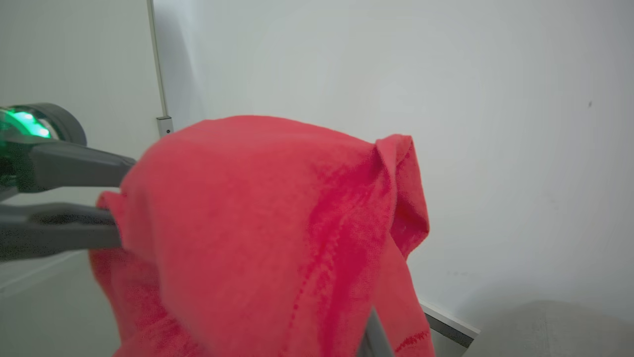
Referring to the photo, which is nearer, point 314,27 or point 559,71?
point 559,71

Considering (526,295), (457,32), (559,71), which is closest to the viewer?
(559,71)

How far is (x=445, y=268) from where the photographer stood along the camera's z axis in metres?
0.56

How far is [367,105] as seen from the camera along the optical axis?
1.786 feet

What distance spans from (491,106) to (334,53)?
0.34 metres

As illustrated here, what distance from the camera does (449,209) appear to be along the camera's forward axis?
0.51 m

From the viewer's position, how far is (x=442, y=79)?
0.44 m

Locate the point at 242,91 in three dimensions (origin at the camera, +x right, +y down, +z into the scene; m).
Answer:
(-0.236, -0.337, 0.775)

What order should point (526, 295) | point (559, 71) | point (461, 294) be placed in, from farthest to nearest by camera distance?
point (461, 294), point (526, 295), point (559, 71)

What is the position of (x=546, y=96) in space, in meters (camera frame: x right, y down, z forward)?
(0.361, -0.155, 0.361)

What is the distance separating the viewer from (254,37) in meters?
0.67

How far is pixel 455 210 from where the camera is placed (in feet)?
1.65

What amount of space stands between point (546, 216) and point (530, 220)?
0.077ft

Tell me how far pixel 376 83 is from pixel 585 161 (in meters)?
0.38

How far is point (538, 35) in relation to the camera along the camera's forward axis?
344mm

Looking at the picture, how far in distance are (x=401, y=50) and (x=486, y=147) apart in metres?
0.24

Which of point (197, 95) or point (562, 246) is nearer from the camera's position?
point (562, 246)

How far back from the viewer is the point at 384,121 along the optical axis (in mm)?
532

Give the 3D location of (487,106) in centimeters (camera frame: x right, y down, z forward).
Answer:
(29.9, -15.7, 41.2)

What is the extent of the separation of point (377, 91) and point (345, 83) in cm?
8.0

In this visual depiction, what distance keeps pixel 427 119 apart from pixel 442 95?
4.9cm

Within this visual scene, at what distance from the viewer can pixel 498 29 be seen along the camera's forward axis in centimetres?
37.0
